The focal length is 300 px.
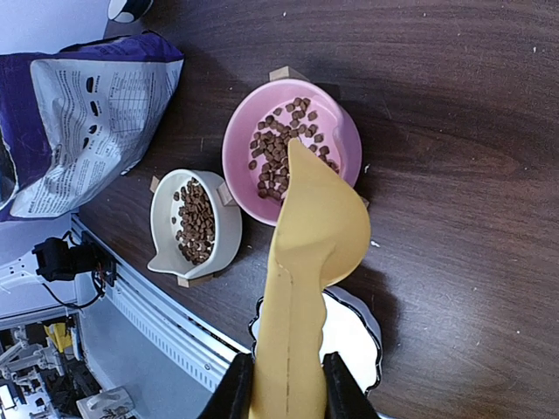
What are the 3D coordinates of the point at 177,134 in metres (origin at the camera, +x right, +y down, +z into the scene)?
(-0.153, -0.105, 0.402)

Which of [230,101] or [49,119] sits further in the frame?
[230,101]

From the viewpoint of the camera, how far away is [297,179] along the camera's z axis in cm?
13.8

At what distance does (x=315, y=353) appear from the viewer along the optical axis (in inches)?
3.24

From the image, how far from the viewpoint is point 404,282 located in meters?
0.245

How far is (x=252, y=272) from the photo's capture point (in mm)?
339

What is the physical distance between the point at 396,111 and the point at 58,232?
34.42 inches

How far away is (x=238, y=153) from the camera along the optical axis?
0.287m

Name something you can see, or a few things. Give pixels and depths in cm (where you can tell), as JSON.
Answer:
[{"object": "pet food", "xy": [281, 161]}, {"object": "yellow scoop", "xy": [307, 244], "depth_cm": 12.0}]

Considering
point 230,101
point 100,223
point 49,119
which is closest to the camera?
point 49,119

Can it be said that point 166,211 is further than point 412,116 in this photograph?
Yes

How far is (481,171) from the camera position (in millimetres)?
205

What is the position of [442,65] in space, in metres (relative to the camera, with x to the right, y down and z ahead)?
(0.139, -0.125, 0.213)

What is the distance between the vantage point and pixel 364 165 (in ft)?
0.856

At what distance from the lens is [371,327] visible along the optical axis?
0.224m

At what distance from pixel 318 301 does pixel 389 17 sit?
27.0cm

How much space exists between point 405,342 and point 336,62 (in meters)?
0.280

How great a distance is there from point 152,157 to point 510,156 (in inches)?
18.50
